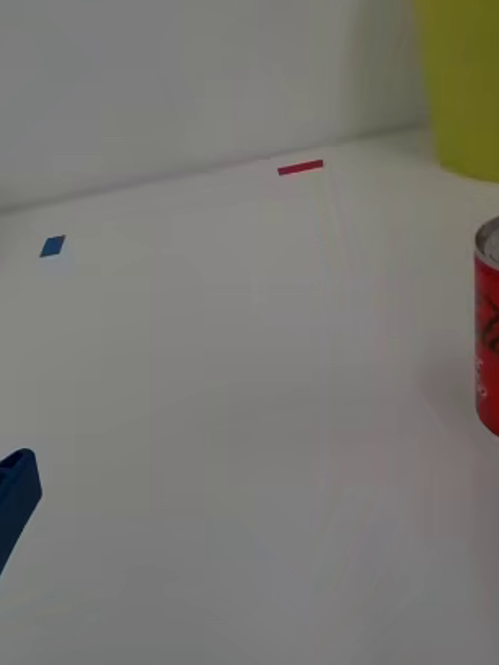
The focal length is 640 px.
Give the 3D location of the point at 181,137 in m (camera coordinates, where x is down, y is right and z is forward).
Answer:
(-0.197, -0.068, 0.636)

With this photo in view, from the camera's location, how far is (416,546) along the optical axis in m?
0.273

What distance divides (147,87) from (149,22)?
0.060 metres

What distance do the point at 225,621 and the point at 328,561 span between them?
48 mm

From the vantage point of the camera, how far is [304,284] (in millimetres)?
455

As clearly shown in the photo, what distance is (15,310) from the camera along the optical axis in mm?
514

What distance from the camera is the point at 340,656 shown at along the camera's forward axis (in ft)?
0.806

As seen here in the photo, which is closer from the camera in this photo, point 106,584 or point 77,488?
point 106,584

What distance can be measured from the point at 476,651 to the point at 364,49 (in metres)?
0.527

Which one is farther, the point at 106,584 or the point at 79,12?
the point at 79,12

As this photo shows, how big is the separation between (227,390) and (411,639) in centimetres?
17.5

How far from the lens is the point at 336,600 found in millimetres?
263

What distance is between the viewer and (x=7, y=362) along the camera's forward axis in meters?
0.457

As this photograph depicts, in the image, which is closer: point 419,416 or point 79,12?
point 419,416

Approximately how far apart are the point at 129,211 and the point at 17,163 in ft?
0.434

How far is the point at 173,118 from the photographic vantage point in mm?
623

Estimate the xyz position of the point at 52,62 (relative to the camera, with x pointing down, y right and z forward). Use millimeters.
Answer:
(-252, -183, 585)

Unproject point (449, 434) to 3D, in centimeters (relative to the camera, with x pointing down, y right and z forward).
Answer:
(5.0, 9.9, 31.7)

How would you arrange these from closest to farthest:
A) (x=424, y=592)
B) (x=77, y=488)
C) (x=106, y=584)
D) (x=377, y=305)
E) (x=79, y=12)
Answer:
(x=424, y=592) → (x=106, y=584) → (x=77, y=488) → (x=377, y=305) → (x=79, y=12)

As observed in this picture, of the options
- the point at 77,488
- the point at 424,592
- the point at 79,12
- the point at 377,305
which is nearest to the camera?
the point at 424,592

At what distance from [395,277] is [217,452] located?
18.1 cm

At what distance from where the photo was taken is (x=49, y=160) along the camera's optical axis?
0.643 m

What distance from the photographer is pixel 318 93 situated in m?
0.616
